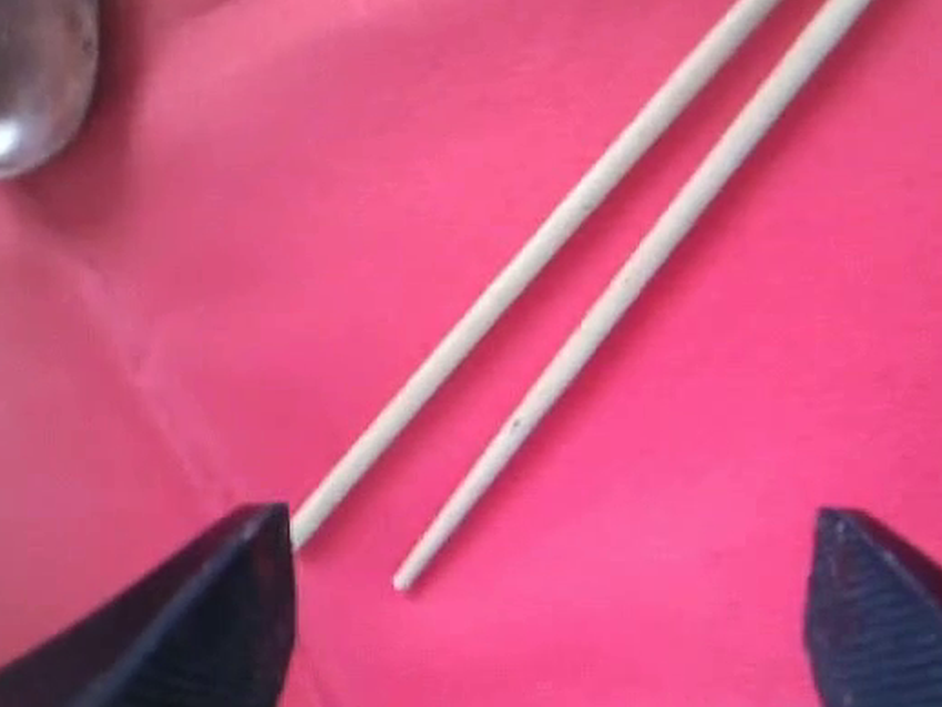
The side-to-side move that centers the gripper on the cloth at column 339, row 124 is 5.1 centimetres left.
In the wrist camera view, aligning the jaws with the chopstick at column 724, row 166 takes a move of 3.7 centimetres right and 3.6 centimetres up.
Only counting the approach direction, the cloth is forward of the fingertip plane by 11.6 centimetres.
The forward offset of the chopstick at column 724, row 166 from the gripper's fingertips along the gripper's axis is 9.8 centimetres.
